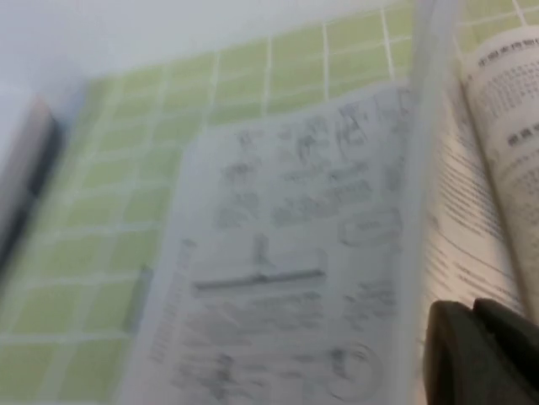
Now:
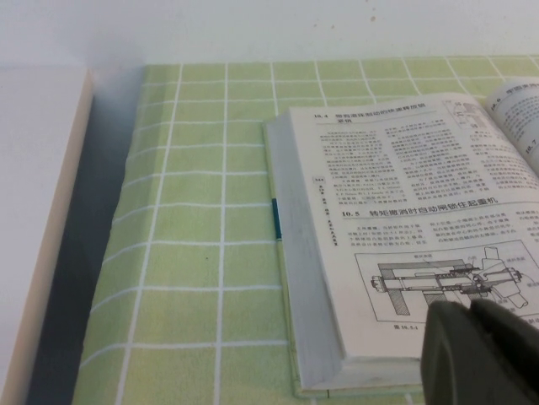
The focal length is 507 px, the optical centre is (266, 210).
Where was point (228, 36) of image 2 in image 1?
[159, 33]
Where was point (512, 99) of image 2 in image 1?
[487, 79]
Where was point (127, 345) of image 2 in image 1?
out of view
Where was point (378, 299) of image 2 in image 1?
out of view
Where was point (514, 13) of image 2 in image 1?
out of view
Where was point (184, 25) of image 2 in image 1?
[105, 33]
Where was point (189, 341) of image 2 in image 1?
out of view
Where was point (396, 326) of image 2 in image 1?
out of view
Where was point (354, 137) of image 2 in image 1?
[267, 166]
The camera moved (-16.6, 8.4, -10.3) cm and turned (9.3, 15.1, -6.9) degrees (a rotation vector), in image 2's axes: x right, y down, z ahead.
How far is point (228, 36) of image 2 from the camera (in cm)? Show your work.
Same point in image 1: (159, 33)
Lens distortion: small
Corrected for the turn = (159, 33) rotated by (-9.3, -15.1, 6.9) degrees = (36, 90)
Parallax in x = 36 - 228 = -192 px
Pixels from centre = 36 - 266 = -230 px
Depth = (focal length * move right - pixels from centre * move ahead) / parallax = (507 * (-16.6) - (-230) * (-10.3)) / (-192) = (-8416.2 - 2369) / (-192) = -10785.2 / (-192) = 56.2 cm
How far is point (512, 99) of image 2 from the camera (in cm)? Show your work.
Same point in image 1: (487, 79)
Lens distortion: small
Corrected for the turn = (487, 79) rotated by (-9.3, -15.1, 6.9) degrees = (346, 188)
Parallax in x = 346 - 512 = -166 px
Pixels from centre = 346 - 266 = 80 px
Depth = (focal length * move right - pixels from centre * move ahead) / parallax = (507 * (-16.6) - 80 * (-10.3)) / (-166) = (-8416.2 - (-824)) / (-166) = -7592.2 / (-166) = 45.7 cm
